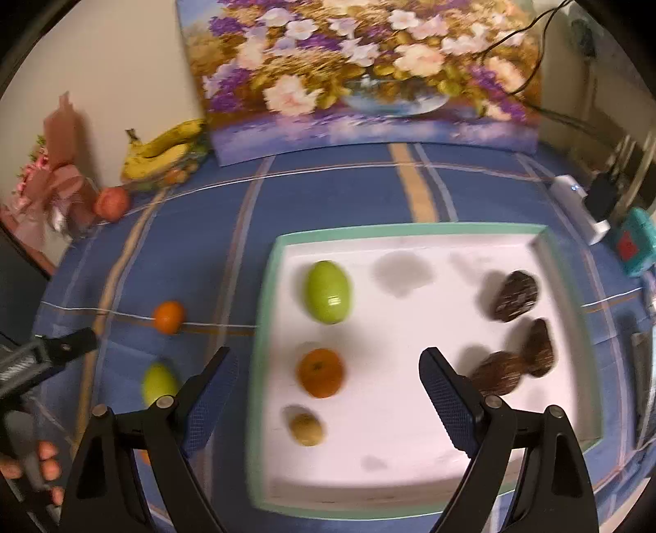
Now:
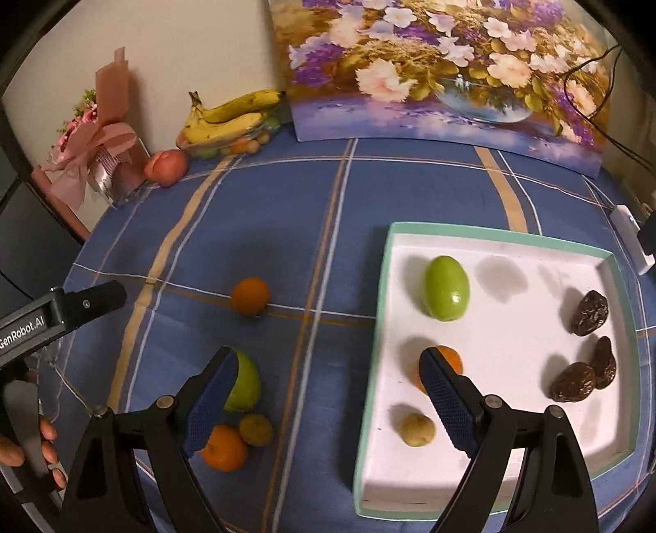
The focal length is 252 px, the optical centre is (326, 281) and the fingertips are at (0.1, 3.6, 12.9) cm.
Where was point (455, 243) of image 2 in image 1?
[348, 246]
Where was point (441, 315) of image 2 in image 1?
[323, 319]
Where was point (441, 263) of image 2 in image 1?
[318, 269]
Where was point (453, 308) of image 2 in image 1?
[332, 310]
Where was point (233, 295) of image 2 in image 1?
[156, 317]
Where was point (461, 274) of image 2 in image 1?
[339, 277]
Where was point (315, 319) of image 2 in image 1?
[220, 333]
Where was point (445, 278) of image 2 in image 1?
[321, 282]
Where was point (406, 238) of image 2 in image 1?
[293, 248]
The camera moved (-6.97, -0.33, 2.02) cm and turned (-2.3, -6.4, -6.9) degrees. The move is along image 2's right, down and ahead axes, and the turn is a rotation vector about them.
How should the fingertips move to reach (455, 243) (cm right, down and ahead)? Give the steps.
In image 1: (348, 246)
Lens distortion: too large to triangulate
Depth by eye ≈ 21.3 cm
Right of the camera ≈ 12.1 cm
Down from the camera ≈ -3.6 cm
Offset = (right, down, depth) - fingertips = (12.1, -3.6, 21.3) - (0.1, 3.6, 12.9) = (12.0, -7.2, 8.4) cm
Between the fingers? no
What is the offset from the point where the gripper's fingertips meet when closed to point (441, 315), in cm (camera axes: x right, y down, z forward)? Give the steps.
In image 1: (323, 319)
Lens distortion: too large to triangulate
Depth by eye ≈ 17.1 cm
Right of the camera ≈ 8.4 cm
Down from the camera ≈ 2.5 cm
Offset = (right, down, depth) - fingertips = (8.4, 2.5, 17.1) - (0.1, 3.6, 12.9) = (8.3, -1.1, 4.2) cm
Between the fingers? no
